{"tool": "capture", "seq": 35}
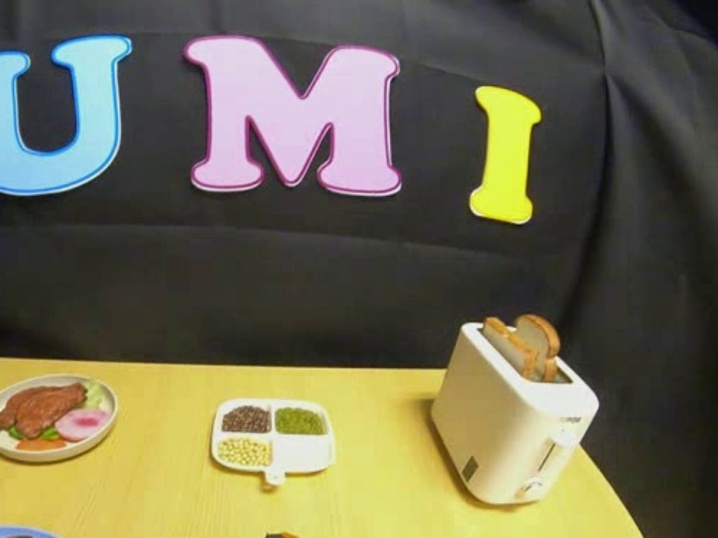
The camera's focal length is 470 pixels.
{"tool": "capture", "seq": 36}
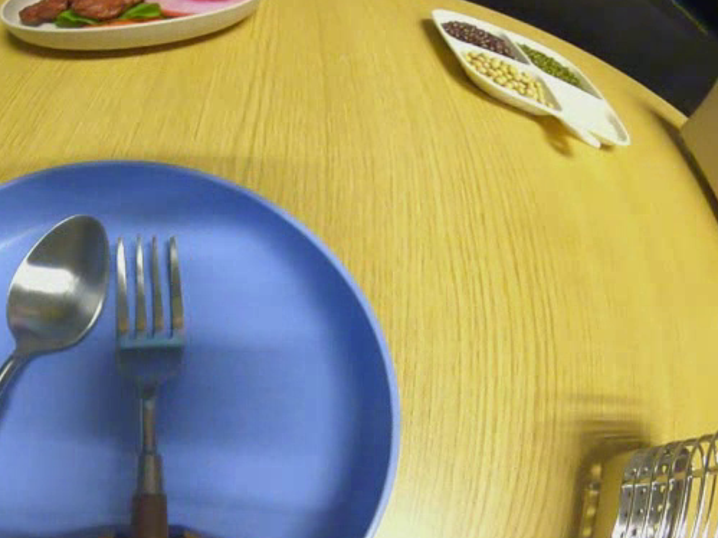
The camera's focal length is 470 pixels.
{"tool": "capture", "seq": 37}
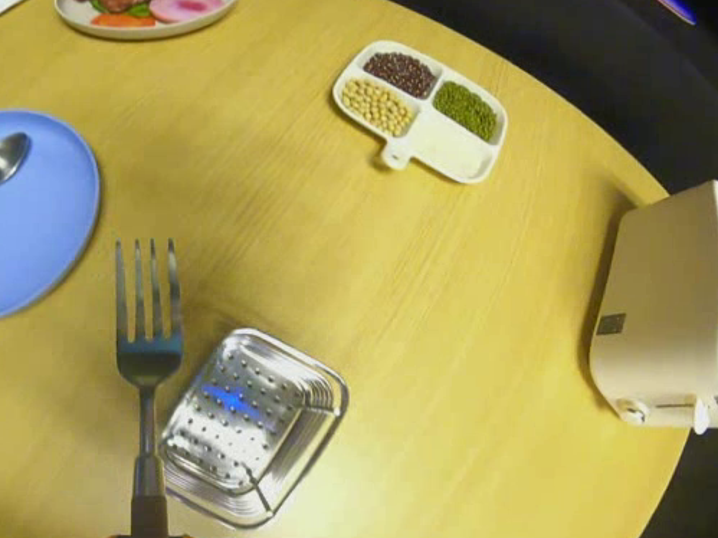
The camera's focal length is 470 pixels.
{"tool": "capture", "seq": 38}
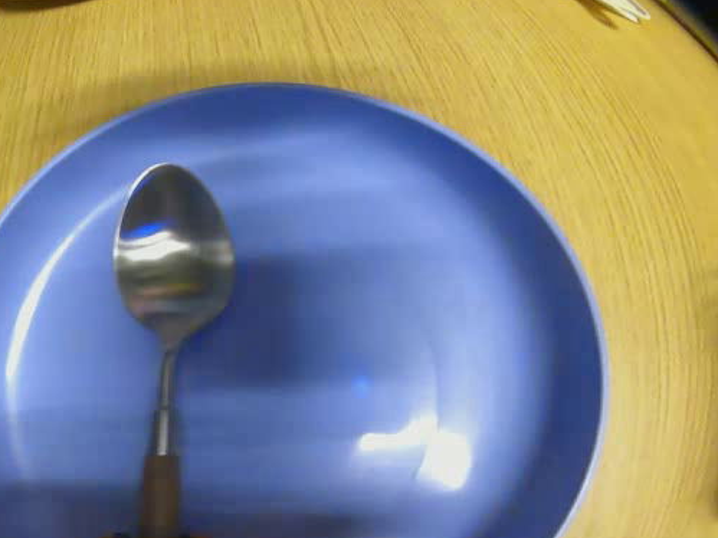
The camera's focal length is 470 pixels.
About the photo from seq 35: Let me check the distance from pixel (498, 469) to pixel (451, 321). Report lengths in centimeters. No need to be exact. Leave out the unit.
49
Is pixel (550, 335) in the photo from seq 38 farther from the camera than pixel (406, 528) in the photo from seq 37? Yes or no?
No.
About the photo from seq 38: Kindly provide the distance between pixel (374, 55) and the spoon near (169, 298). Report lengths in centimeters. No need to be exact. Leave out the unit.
15
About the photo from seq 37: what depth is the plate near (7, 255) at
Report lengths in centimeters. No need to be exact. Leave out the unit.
28
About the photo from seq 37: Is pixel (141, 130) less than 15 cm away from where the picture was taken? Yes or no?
No.
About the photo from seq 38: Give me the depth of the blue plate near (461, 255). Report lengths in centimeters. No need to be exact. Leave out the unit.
15
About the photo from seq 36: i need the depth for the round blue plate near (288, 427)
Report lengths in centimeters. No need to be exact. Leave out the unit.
15
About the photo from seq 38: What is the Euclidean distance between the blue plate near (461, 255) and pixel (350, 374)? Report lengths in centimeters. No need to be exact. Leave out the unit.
6
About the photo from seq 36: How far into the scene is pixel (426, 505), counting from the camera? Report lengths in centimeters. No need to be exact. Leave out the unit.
16
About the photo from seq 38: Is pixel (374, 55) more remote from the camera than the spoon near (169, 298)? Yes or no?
Yes.
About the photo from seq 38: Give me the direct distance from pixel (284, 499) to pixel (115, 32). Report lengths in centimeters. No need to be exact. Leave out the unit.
25
